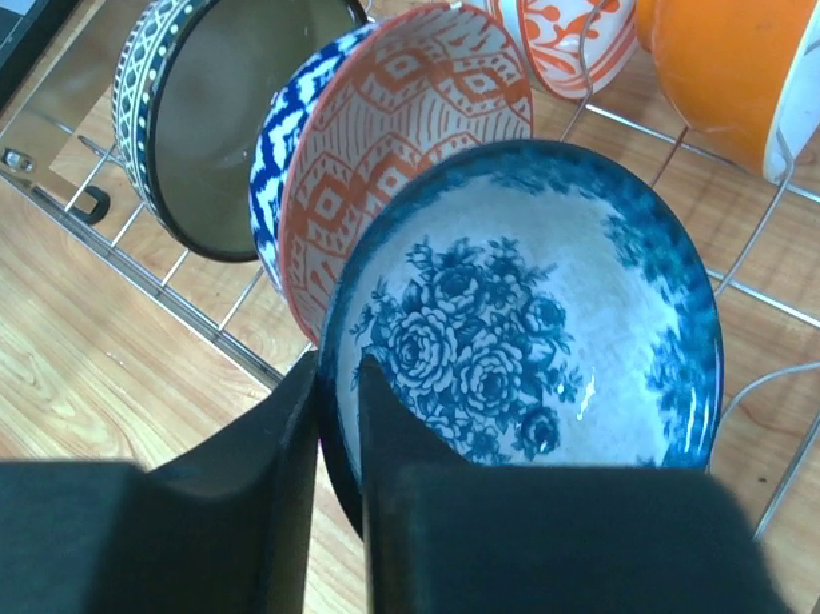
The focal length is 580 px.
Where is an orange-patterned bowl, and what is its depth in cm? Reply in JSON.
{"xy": [426, 94], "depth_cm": 21.4}
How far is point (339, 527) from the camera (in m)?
0.25
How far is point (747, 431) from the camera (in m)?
0.22
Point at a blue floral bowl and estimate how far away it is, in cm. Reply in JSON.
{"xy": [525, 300], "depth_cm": 14.4}
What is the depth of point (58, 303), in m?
0.33
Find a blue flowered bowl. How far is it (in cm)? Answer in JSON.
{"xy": [297, 99], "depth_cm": 15.0}
